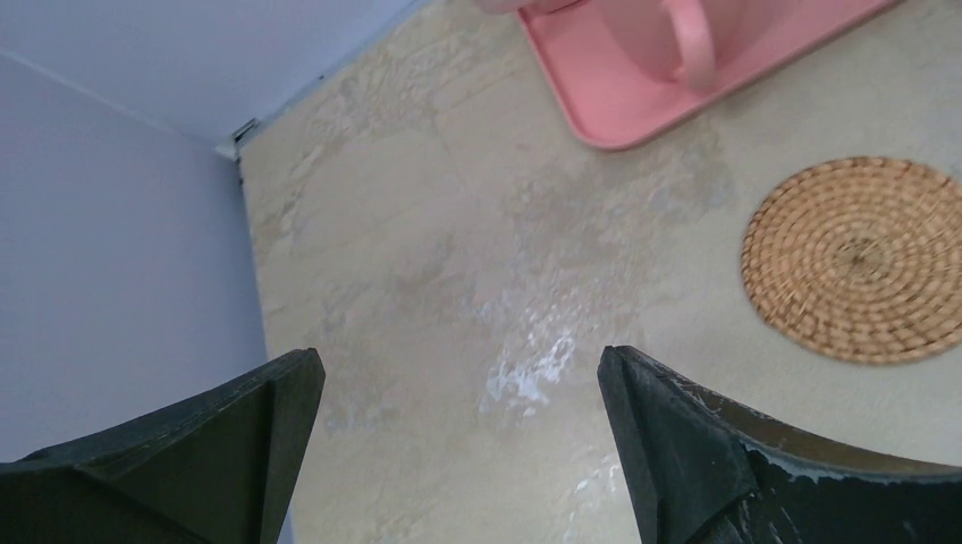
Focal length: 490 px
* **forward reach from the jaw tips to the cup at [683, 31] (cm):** 15
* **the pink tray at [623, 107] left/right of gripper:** right
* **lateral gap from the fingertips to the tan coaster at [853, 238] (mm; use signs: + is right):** +195
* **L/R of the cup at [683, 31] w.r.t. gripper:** right
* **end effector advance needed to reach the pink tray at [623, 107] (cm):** 22
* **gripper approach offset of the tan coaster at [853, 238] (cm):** 10
